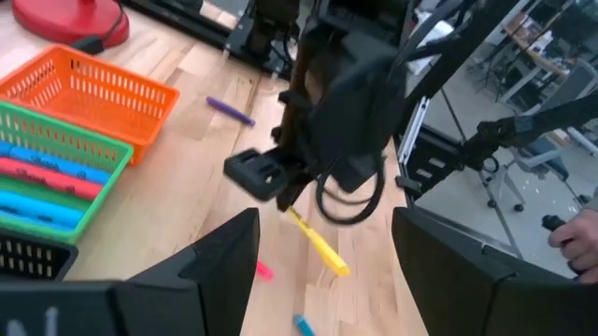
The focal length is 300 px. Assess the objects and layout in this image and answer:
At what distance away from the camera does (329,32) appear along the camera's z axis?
223mm

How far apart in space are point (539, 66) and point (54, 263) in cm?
532.0

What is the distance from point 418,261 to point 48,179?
1.182ft

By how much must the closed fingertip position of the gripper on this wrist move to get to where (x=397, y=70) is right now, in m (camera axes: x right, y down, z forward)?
(0.052, -0.084, 0.084)

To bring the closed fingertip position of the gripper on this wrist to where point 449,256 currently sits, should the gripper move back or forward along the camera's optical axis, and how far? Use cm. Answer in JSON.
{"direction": "back", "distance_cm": 3.7}

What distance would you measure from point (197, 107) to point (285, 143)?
0.824 ft

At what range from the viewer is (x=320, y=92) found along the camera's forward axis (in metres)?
0.21

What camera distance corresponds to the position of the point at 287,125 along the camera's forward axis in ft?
0.97

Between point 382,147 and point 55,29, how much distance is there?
19.62 inches

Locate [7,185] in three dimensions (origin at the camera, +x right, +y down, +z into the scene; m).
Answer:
(-0.289, 0.014, 0.294)

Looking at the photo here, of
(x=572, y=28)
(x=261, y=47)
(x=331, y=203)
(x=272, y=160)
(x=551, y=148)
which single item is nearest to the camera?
(x=272, y=160)

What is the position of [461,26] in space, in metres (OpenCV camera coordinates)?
(0.299, -0.270, 0.561)

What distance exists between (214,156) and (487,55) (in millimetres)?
5417

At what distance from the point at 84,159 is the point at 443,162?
2.457 ft

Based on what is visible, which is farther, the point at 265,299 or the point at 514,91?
the point at 514,91

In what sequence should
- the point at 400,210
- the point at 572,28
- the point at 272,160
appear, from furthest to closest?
the point at 572,28, the point at 272,160, the point at 400,210

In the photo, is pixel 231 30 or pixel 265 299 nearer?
pixel 265 299

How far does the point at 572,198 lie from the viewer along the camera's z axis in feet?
10.63

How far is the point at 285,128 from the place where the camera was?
297 millimetres

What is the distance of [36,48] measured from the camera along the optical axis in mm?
421

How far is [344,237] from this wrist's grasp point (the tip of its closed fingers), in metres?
0.35

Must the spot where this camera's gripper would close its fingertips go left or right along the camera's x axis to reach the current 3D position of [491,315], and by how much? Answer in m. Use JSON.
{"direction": "right", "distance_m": 0.028}

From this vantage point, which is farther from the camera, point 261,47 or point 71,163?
point 261,47

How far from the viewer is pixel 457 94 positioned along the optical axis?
3.96 meters

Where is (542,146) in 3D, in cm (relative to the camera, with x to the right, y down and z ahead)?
(176.4, -18.1, 219.1)

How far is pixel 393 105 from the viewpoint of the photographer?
0.21 metres

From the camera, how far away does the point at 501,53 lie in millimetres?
4488
